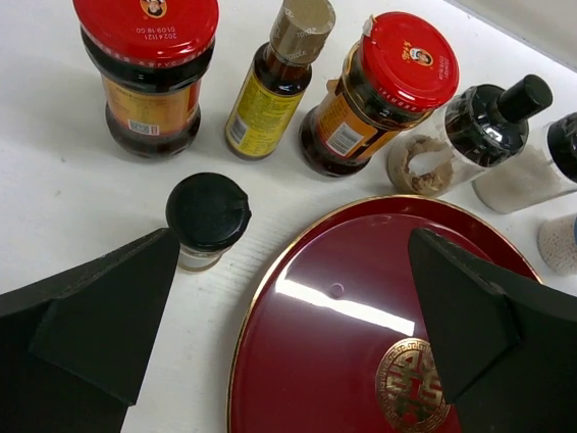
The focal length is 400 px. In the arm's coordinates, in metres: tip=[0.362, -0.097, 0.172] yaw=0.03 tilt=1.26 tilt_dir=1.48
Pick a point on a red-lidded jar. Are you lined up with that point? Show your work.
Red-lidded jar: at (146, 45)
Where the gripper would land, going straight down: (220, 289)
Gap right in the picture ≈ -0.063 m
Gap up in the picture ≈ 0.090 m
Picture right, in the arm's axes = (cos(yaw), sin(yaw)) = (cos(0.03), sin(0.03)) = (1.000, 0.030)
Picture up, in the arm's axes = (-sin(yaw), cos(yaw)) = (-0.030, 1.000)
Move = gap right × picture right + gap up × picture up = -0.063 × (1.000, 0.030) + 0.090 × (-0.030, 1.000) = (-0.066, 0.088) m
New position = tip + move = (0.362, -0.097) + (-0.066, 0.088) = (0.296, -0.009) m
Length of the move = √((-0.066)² + 0.088²) = 0.110 m
Lined up (within 0.02 m)? 0.110 ≥ 0.02, so no
